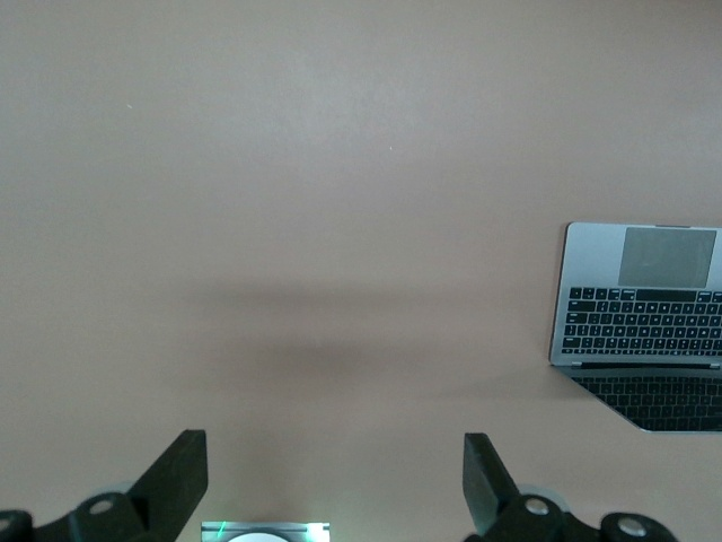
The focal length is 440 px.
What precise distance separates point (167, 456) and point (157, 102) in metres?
0.532

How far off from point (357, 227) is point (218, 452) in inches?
15.24

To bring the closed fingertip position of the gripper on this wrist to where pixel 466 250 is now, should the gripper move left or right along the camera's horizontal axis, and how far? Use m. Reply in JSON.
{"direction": "right", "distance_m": 0.151}

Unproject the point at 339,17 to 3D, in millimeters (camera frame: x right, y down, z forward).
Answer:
(-31, -317, 533)

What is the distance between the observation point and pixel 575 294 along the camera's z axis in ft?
2.032

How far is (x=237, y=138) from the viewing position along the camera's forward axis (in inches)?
21.83

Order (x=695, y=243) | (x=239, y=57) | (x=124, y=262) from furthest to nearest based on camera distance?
(x=695, y=243) > (x=124, y=262) > (x=239, y=57)

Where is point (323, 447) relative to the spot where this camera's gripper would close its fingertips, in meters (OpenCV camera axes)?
(-0.051, 0.193, 0.484)

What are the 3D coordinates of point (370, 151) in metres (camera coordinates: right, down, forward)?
(0.008, -0.161, 0.568)

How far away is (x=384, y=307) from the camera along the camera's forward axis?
611 millimetres

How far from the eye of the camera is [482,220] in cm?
59.5

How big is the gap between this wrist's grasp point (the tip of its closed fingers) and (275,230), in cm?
44.7

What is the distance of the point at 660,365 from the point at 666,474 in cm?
19.3

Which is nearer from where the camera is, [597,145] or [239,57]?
[239,57]

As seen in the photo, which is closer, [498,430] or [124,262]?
[124,262]

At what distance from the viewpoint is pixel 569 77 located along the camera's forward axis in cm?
56.5

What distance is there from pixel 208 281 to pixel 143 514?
1.655 ft

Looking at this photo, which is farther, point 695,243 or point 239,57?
point 695,243

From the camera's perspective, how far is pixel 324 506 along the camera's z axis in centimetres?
66.9

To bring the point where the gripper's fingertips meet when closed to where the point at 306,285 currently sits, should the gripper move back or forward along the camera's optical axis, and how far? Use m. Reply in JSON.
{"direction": "forward", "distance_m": 0.433}

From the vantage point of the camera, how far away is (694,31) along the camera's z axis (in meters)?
0.563

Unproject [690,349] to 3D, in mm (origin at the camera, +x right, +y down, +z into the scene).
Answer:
(489, 110, 648)

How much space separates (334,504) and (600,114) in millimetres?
677

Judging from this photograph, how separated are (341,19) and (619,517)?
0.578m

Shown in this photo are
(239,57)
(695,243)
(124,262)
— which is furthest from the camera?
(695,243)

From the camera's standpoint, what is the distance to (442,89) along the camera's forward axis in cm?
55.8

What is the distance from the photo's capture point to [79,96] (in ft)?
1.749
